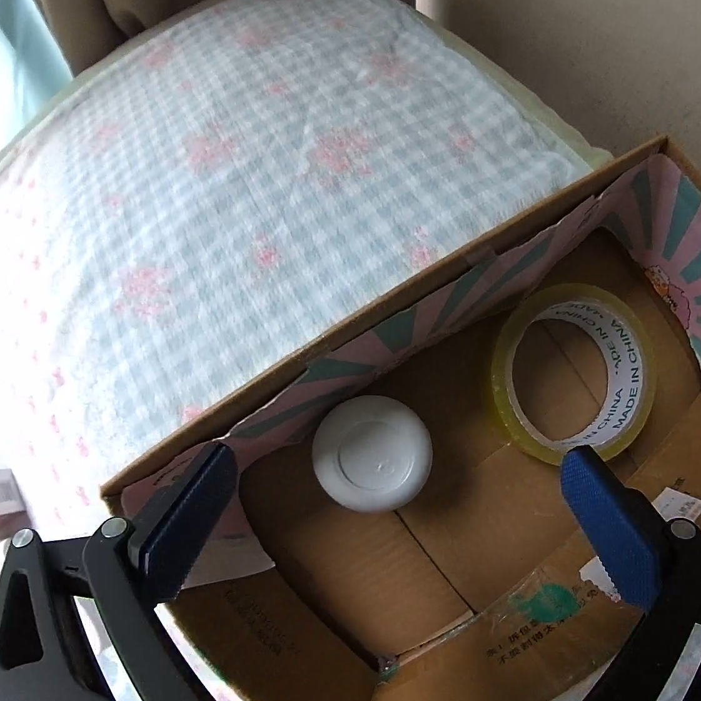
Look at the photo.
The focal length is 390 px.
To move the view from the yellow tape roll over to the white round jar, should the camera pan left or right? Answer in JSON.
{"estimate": "left"}
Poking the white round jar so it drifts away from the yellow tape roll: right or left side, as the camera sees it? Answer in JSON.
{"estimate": "right"}
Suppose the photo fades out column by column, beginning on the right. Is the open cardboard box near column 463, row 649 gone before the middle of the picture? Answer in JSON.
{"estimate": "yes"}
